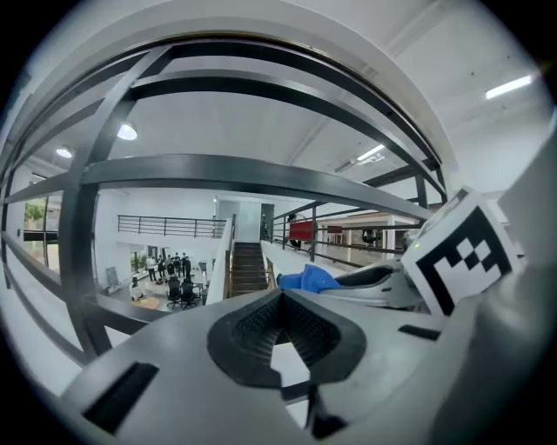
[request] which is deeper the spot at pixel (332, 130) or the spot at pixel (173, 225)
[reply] It's the spot at pixel (173, 225).
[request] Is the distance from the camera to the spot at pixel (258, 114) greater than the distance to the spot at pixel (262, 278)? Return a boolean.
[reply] False
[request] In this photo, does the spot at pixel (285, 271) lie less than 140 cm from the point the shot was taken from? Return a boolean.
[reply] False
